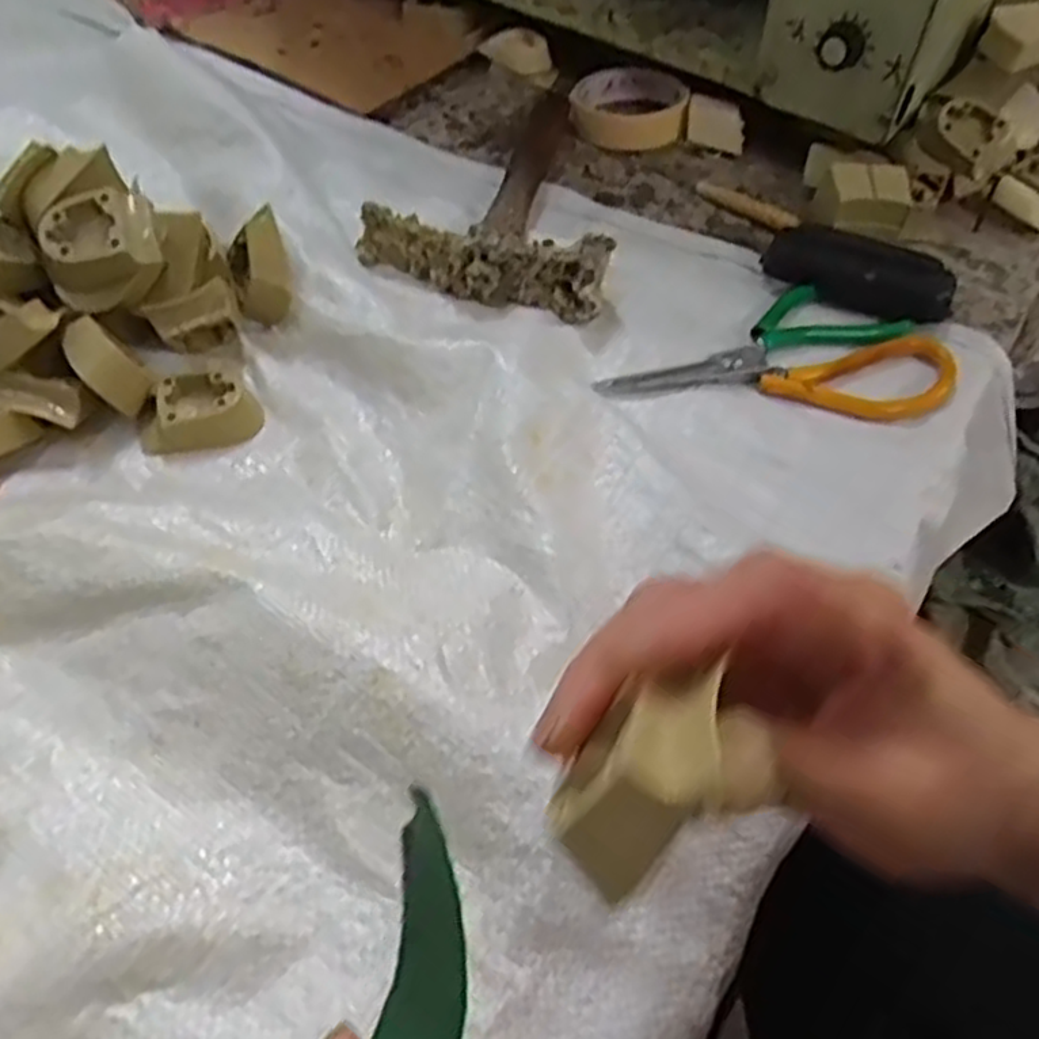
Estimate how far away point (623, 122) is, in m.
0.640
